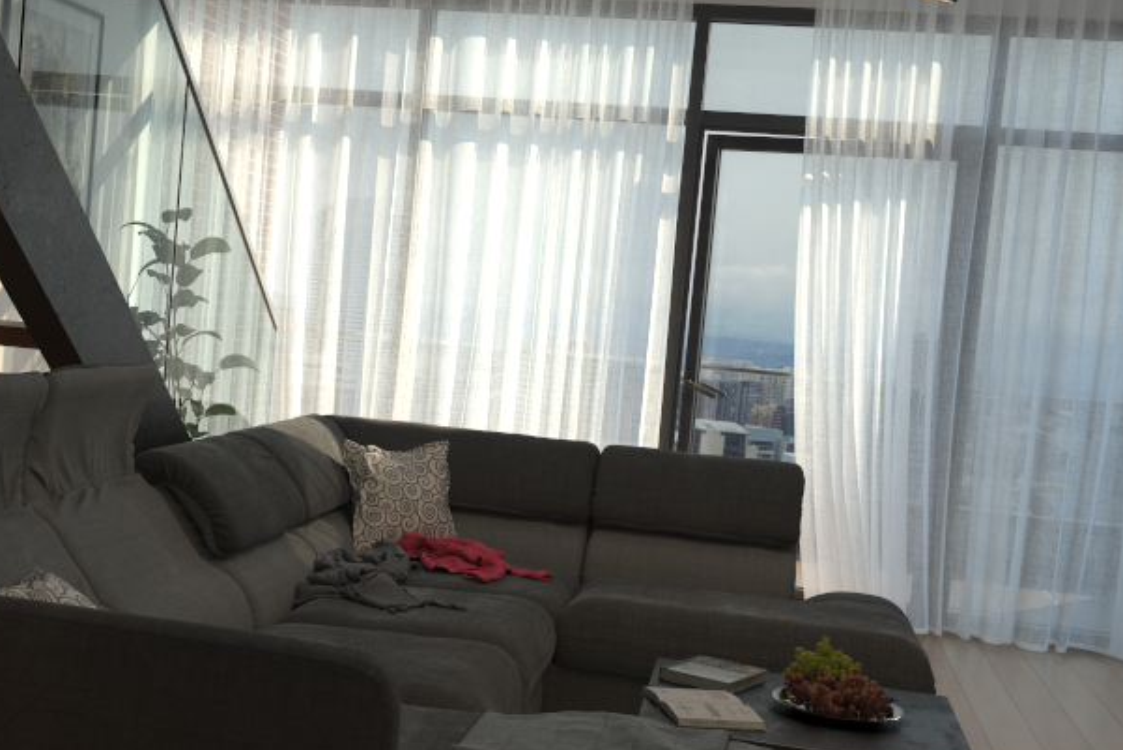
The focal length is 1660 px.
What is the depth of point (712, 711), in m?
3.674
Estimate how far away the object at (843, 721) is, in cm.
377.0
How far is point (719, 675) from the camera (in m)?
3.985
